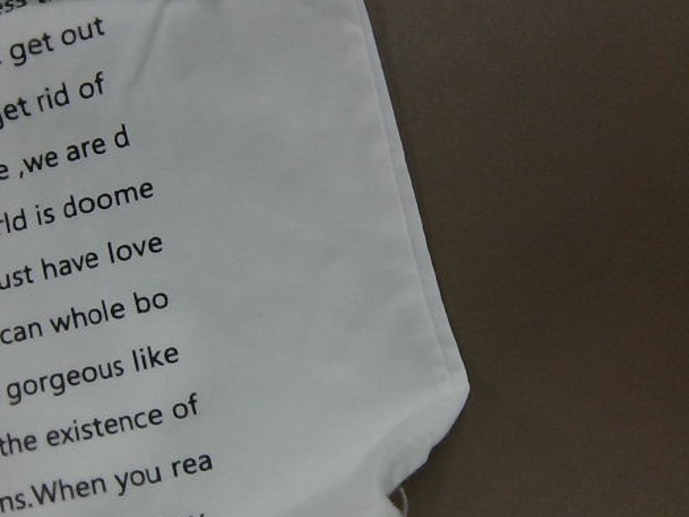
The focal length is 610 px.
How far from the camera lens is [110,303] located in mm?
244

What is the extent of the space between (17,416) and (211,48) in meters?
0.169

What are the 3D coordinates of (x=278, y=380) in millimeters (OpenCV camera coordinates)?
(-26, 48, 239)

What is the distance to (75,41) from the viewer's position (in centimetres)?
24.7

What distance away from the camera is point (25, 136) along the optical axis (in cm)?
24.8

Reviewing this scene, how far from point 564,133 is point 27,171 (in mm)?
215

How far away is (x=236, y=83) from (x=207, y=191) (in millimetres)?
45

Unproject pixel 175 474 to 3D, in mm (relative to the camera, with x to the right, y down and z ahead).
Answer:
(-67, 86, 241)

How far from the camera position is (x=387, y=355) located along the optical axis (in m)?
0.236

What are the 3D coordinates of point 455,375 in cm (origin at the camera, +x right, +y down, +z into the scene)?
(4.2, 4.5, 23.4)

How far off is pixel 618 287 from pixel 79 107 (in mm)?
223

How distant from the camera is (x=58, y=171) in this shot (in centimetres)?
24.7

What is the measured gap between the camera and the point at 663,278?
0.229 meters

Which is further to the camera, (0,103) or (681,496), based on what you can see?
(0,103)

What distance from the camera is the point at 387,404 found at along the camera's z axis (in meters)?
0.235

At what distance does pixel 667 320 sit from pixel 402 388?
0.334 feet

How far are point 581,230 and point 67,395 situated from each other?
0.213m

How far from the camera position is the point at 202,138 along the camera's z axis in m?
0.242

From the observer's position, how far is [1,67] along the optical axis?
249mm
